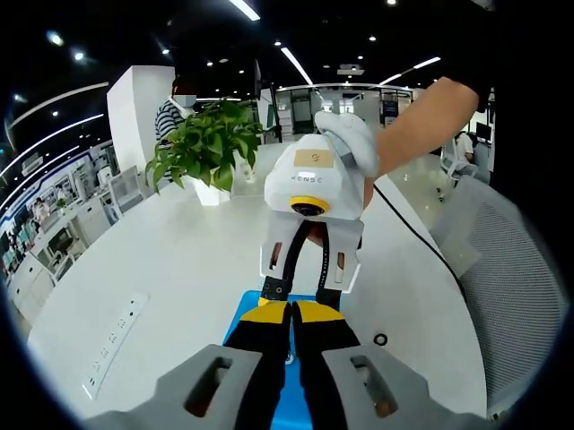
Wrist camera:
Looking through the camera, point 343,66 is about 157.1 inches away.
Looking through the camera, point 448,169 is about 61.8 inches away.
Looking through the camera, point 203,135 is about 17.6 inches away.
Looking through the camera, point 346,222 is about 6.3 inches away.
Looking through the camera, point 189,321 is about 9.4 inches away.
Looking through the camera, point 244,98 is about 197.4 inches away.
